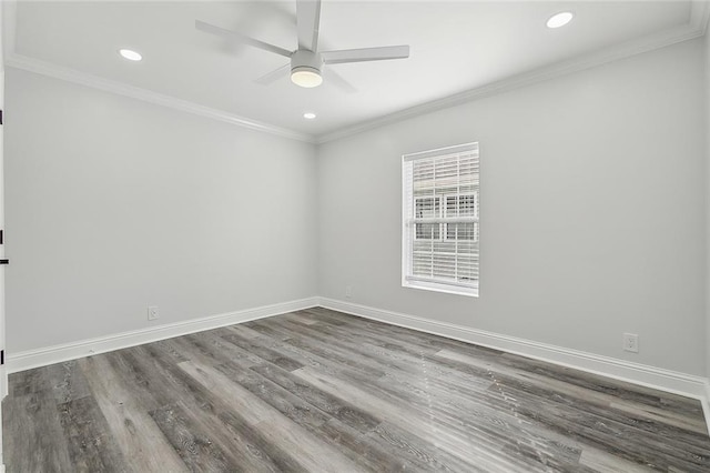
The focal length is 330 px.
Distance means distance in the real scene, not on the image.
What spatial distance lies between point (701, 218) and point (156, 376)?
424 centimetres

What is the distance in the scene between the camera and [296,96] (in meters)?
3.53

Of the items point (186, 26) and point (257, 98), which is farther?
point (257, 98)

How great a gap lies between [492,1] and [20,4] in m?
3.03

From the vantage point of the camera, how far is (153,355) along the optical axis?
3082 millimetres

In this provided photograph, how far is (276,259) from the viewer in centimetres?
466

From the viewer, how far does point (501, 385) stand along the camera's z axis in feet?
8.15

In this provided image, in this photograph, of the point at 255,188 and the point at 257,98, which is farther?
the point at 255,188

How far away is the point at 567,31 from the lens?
2400 millimetres

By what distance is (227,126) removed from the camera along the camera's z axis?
4.12 m

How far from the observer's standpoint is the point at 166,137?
11.9ft

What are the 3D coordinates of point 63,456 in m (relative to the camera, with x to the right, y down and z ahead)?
(-1.52, 1.15, 1.71)

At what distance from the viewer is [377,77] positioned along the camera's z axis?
3.12 meters

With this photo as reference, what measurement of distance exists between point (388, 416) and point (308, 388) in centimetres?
68

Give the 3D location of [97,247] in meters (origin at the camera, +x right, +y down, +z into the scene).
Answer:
(-2.49, 0.10, 3.16)

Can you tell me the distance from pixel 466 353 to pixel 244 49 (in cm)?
333

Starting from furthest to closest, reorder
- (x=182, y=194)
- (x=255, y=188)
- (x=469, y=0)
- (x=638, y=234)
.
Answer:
(x=255, y=188), (x=182, y=194), (x=638, y=234), (x=469, y=0)

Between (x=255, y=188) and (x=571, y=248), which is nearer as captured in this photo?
(x=571, y=248)

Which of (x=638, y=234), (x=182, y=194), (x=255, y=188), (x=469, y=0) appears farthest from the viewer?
(x=255, y=188)

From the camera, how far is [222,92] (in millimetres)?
3459

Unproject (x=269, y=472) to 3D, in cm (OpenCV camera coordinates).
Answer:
(-42, 115, 159)

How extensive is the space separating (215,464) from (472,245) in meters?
2.96

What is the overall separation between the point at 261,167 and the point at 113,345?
263 cm
